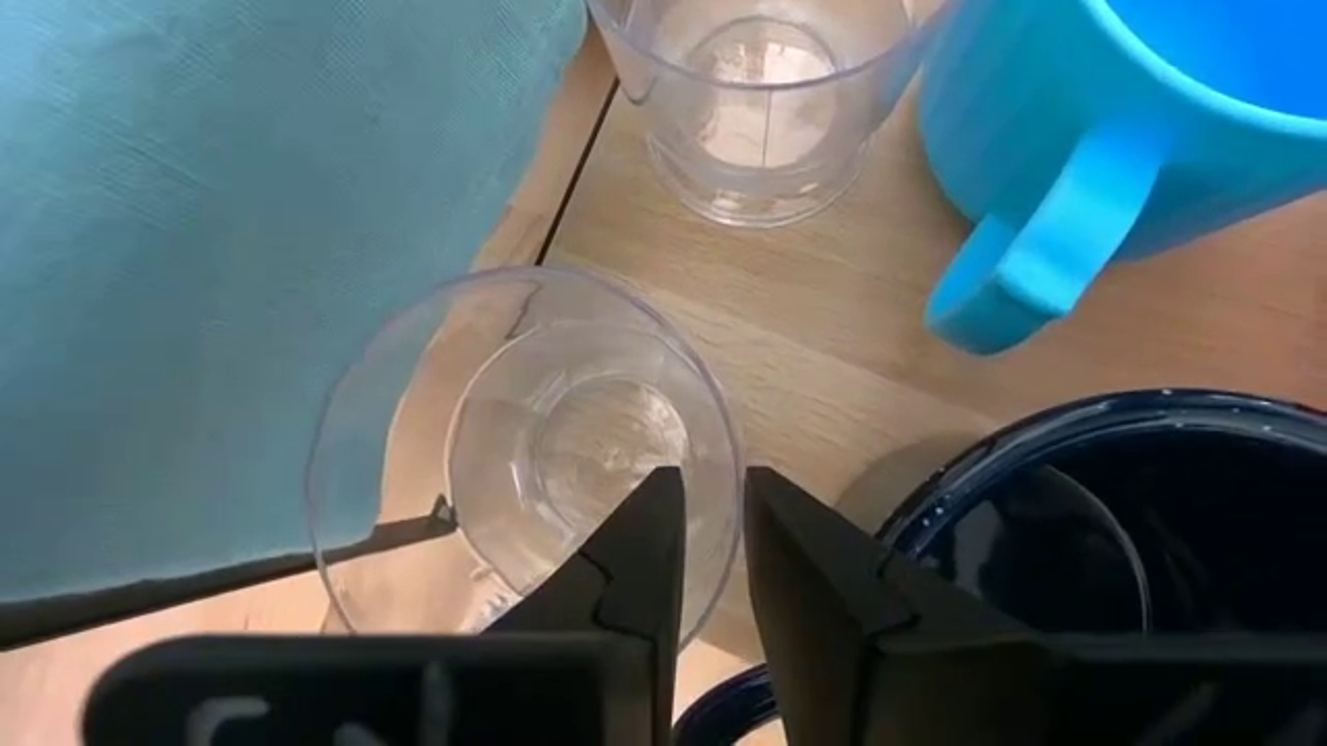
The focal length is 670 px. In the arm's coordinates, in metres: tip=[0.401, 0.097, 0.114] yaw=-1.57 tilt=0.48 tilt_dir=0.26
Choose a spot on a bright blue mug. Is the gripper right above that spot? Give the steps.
Bright blue mug: pixel (1122, 104)
Spot straight below the gripper: (734, 474)
Error right in the image ≈ 0.062 m
Error up in the image ≈ 0.059 m
Image right, in the arm's axes = (cos(yaw), sin(yaw)) = (cos(-1.57), sin(-1.57)) = (0.001, -1.000)
Image up, in the arm's axes = (-sin(yaw), cos(yaw)) = (1.000, 0.001)
Move = error right · image right + error up · image up = 0.062 · (0.001, -1.000) + 0.059 · (1.000, 0.001) = (0.059, -0.062) m
Target = tip + move = (0.401, 0.097) + (0.059, -0.062) = (0.460, 0.035) m
Length of the move = √(0.059² + (-0.062)²) = 0.086 m
Lined up (within 0.02 m)? 0.086 ≥ 0.02, so no
